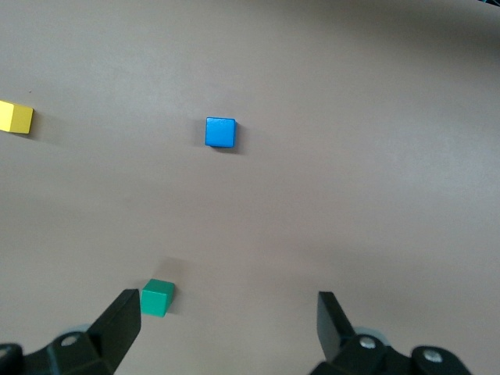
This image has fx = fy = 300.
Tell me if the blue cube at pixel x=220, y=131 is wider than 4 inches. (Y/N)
N

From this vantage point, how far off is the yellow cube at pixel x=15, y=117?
21.1 inches

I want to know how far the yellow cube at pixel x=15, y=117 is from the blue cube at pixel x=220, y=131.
14.6 inches

